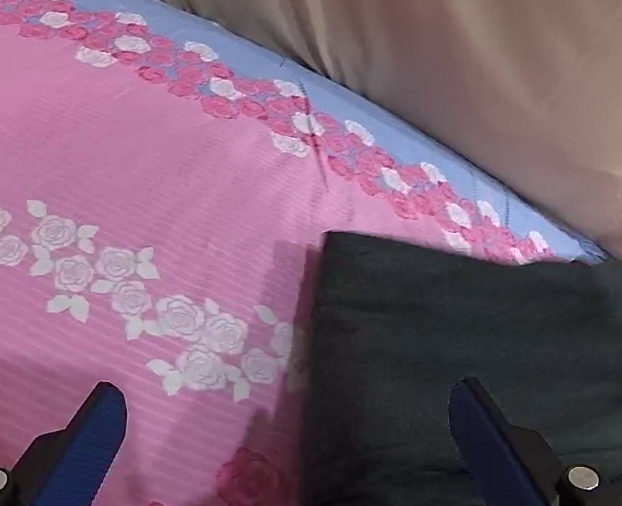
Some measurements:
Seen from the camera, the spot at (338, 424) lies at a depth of 201 mm.
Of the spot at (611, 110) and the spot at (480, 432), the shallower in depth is the spot at (480, 432).
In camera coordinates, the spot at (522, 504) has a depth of 70 mm.
